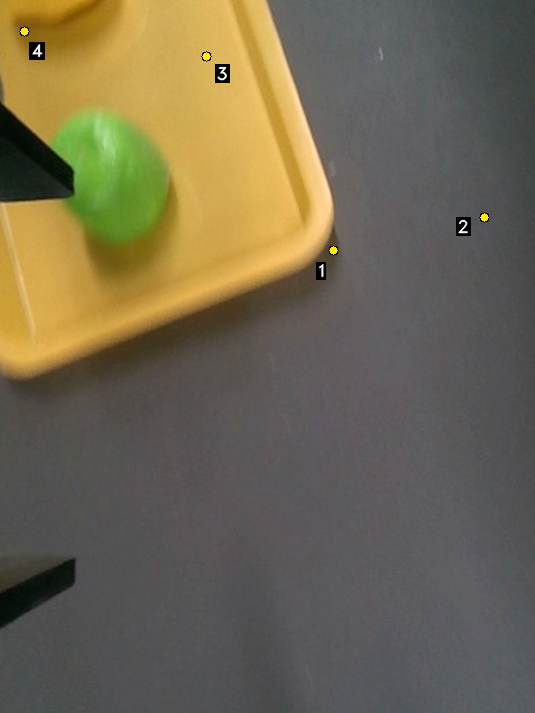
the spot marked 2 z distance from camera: 37.7 centimetres.
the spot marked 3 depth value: 43.4 centimetres.
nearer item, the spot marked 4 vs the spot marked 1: The spot marked 1.
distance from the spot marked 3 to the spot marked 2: 22.1 centimetres.
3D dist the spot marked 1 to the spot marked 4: 29.5 centimetres.
